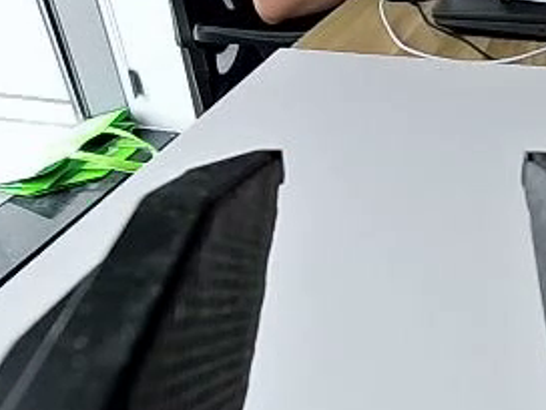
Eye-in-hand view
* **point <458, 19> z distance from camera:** 57 centimeters.
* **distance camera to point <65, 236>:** 38 centimeters.
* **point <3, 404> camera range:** 6 centimeters.
